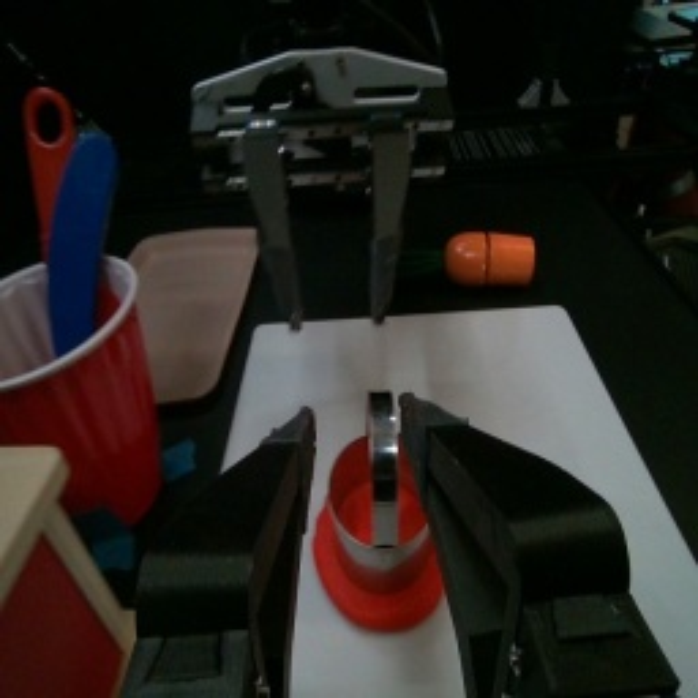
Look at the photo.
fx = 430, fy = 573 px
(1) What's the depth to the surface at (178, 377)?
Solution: The surface at (178, 377) sits about 33.4 cm away.
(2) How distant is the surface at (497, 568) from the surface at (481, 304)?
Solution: 30.3 cm
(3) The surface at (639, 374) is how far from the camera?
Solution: Close to 29.7 cm.
